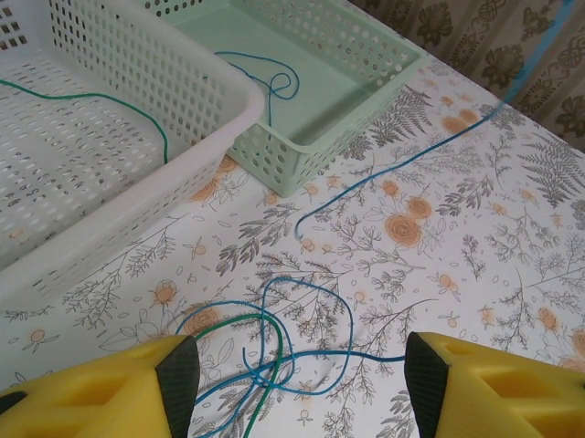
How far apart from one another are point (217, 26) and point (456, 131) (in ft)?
1.230

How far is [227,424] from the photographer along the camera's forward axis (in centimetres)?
24.6

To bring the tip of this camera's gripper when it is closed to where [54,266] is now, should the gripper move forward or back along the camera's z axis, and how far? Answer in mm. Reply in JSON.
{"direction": "forward", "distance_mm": 90}

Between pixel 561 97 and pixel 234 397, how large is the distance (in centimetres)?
62.9

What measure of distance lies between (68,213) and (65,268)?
0.100 meters

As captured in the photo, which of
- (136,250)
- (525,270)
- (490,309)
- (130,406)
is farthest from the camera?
(525,270)

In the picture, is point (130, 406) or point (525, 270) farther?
point (525, 270)

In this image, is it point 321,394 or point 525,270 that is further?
point 525,270

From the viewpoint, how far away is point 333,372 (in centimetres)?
28.0

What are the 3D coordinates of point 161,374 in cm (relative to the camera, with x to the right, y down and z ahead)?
(-2.7, 3.2, 7.2)

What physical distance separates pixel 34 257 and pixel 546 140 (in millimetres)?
622

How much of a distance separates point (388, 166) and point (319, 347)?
0.766 feet

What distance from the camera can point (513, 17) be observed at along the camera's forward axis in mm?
538

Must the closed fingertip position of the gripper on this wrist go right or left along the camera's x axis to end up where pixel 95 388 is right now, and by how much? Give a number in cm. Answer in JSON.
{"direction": "left", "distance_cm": 4.3}

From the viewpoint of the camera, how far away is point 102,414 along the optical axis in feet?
0.189

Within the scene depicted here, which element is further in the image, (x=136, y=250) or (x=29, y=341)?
(x=136, y=250)

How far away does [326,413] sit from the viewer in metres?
0.262

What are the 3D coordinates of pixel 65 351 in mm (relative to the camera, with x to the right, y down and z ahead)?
(-165, 95, 253)

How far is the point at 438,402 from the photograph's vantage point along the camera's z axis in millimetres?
74

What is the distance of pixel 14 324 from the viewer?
25.6 centimetres

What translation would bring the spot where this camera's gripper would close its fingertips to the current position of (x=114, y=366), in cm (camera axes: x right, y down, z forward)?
(-3.9, -0.4, -2.0)

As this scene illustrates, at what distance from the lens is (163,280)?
0.295 metres

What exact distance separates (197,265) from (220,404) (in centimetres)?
11.2

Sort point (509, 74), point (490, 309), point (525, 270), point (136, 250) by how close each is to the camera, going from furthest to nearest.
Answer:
point (509, 74) > point (525, 270) > point (490, 309) > point (136, 250)

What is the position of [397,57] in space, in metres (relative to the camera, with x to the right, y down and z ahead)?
(0.128, -0.205, 0.446)

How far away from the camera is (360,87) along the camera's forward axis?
1.634 ft

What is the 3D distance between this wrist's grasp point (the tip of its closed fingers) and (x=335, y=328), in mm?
217
